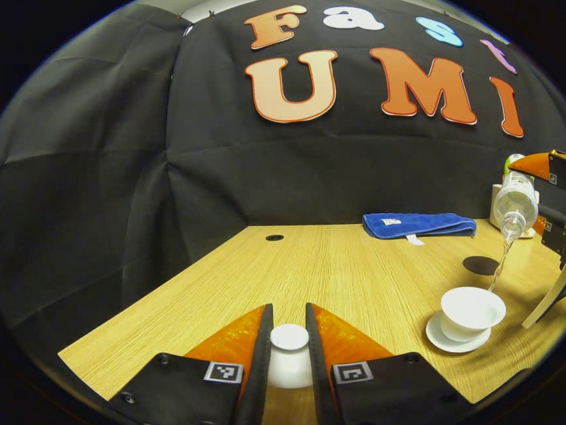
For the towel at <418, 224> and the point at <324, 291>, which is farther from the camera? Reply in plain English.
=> The towel at <418, 224>, by depth.
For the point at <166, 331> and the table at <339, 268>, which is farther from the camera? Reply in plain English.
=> The table at <339, 268>, by depth.
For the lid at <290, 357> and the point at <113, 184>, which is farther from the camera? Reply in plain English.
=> The point at <113, 184>, by depth.
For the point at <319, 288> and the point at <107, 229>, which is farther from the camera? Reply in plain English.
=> The point at <107, 229>, by depth.
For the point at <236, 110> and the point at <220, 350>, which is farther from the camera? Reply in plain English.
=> The point at <236, 110>, by depth.
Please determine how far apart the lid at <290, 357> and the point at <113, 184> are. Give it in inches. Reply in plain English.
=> roughly 23.7 inches
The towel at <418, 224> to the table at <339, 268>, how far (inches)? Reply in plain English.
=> 12.4 inches or so.
